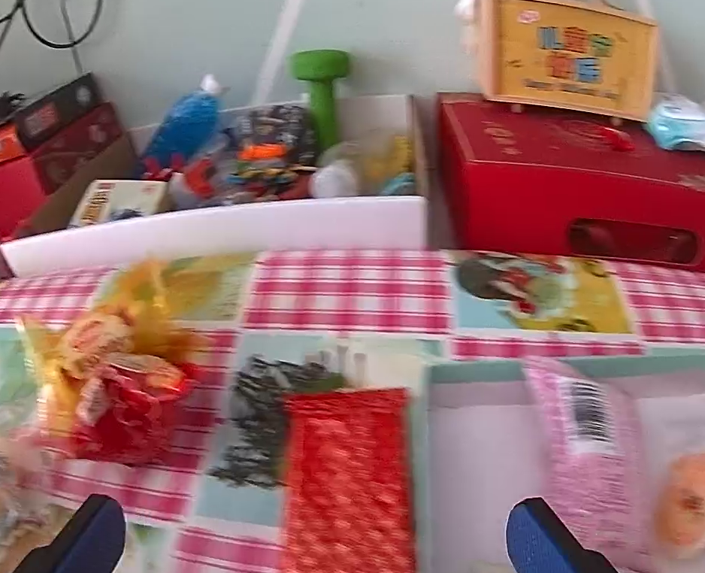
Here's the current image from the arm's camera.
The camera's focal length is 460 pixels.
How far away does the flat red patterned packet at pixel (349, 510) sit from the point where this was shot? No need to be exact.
18 cm, roughly.
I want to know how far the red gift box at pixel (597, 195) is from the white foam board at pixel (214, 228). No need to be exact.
My estimate is 32 cm.
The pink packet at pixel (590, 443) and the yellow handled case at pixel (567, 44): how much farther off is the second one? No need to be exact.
The yellow handled case at pixel (567, 44) sits 26 cm further back.
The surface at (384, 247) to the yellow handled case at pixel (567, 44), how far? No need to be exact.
My estimate is 33 cm.
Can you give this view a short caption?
Packaged items on a patterned tablecloth, with boxes of assorted things behind them.
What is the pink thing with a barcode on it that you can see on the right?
It's a pink plastic packet.
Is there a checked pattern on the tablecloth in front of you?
Yes, there is.
